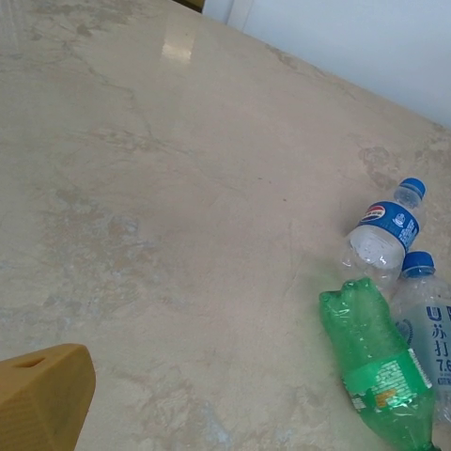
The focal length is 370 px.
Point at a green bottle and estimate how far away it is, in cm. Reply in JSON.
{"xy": [376, 357], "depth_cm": 28.3}
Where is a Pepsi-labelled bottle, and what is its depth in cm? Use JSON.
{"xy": [385, 235], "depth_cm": 34.9}
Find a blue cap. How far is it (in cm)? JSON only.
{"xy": [419, 262], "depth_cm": 37.8}
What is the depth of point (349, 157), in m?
0.471
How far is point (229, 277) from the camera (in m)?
0.328
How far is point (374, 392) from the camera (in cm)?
27.3
